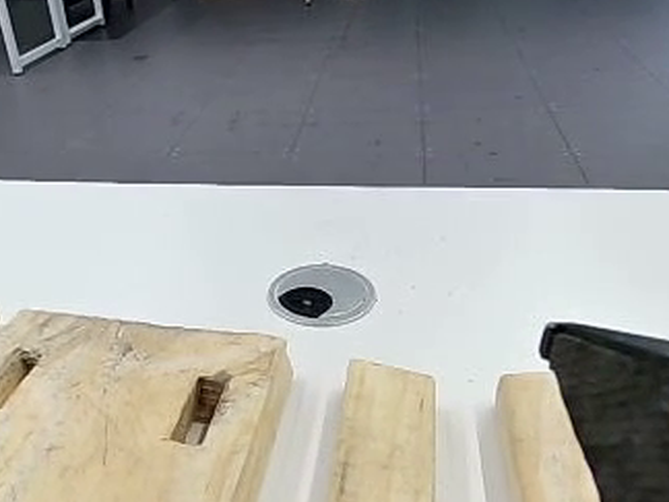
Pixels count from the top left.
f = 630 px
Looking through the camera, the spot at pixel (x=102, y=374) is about 0.248 meters away.
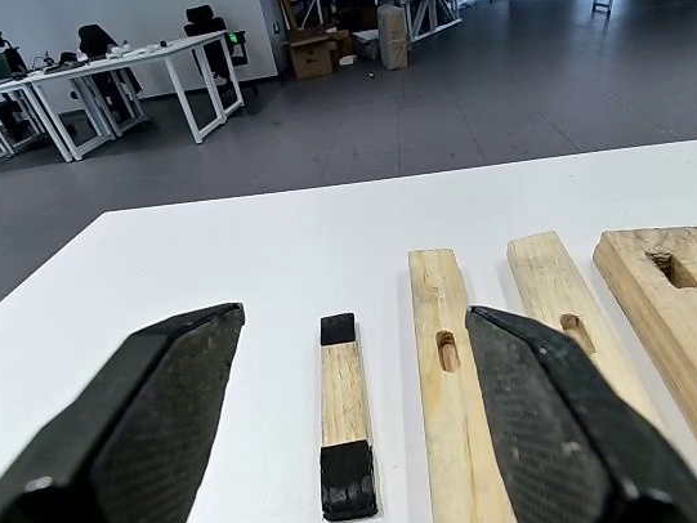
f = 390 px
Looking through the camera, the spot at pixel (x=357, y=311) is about 0.294 meters away.
